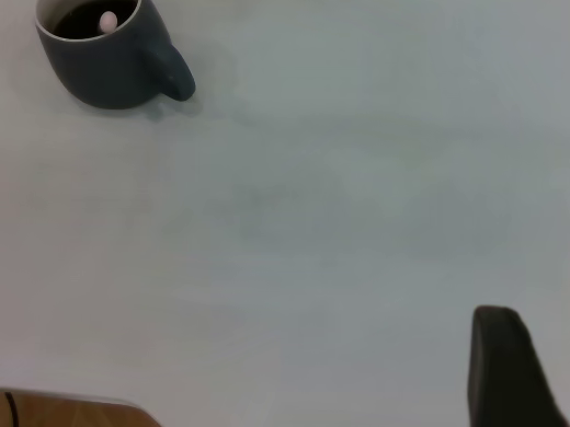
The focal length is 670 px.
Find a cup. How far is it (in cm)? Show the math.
Position in the image: (115, 70)
Opposite edges: (56, 74), (160, 16)
Size in pixels = √((160 − 56)² + (74 − 16)²) = 119 px
Actual size ≈ 9.8 cm
Distance from the camera = focal length × actual size ÷ size in pixels = 670 × 9.8 ÷ 119 = 55.2 cm
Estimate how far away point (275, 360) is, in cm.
48.0
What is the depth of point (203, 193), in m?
0.544
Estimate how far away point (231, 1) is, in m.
0.641
